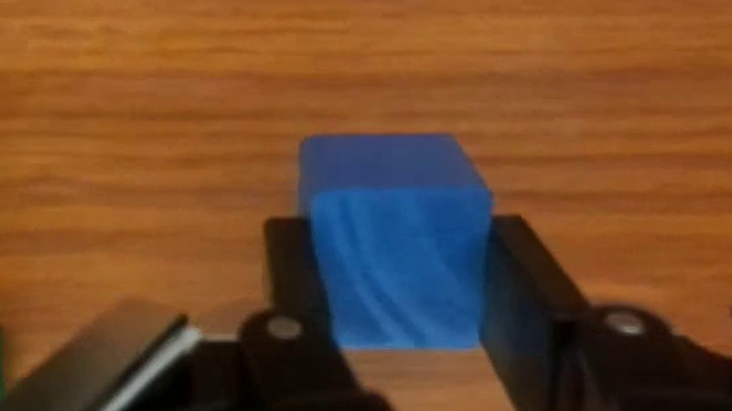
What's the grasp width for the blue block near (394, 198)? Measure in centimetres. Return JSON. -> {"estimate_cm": 2.8}
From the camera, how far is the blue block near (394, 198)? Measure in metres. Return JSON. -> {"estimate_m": 0.158}
